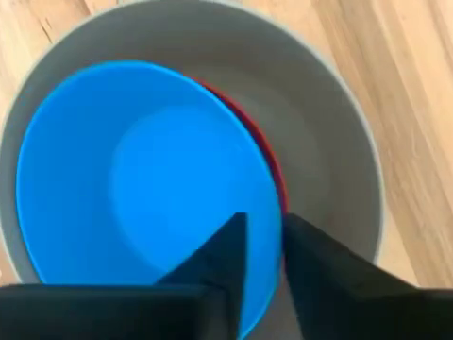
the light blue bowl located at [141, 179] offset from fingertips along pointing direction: 4.9 centimeters.
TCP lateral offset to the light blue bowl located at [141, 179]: 6.2 centimeters to the left.
